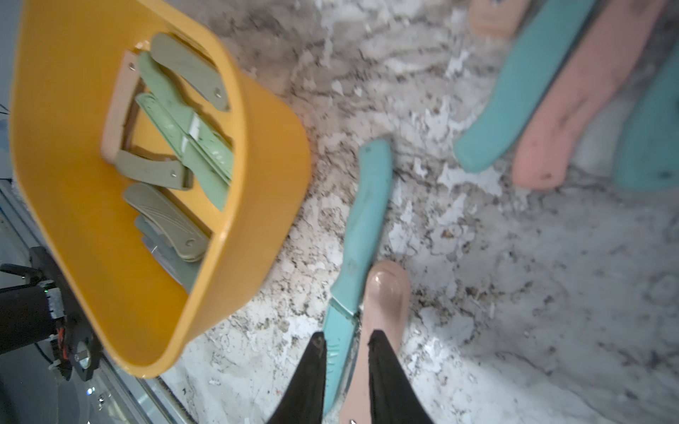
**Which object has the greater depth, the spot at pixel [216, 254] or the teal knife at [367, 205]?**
teal knife at [367, 205]

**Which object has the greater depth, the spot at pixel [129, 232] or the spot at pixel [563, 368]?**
spot at pixel [129, 232]

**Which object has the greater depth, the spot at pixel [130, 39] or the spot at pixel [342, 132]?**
spot at pixel [130, 39]

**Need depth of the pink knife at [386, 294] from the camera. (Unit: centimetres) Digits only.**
11.7

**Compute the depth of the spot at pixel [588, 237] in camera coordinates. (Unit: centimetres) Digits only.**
9.3

